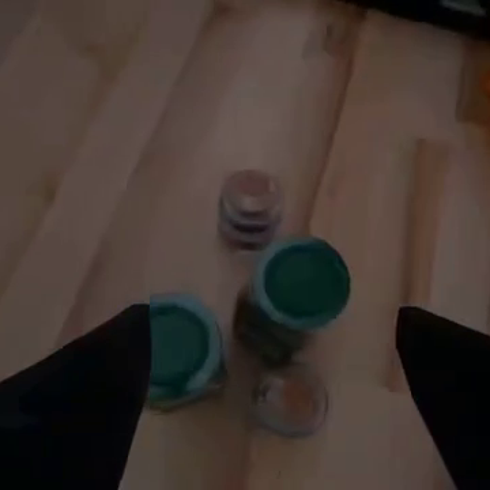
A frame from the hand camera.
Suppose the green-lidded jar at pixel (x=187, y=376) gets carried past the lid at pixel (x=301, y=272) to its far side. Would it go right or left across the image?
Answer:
right
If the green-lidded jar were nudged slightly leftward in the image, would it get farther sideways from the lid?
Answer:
yes
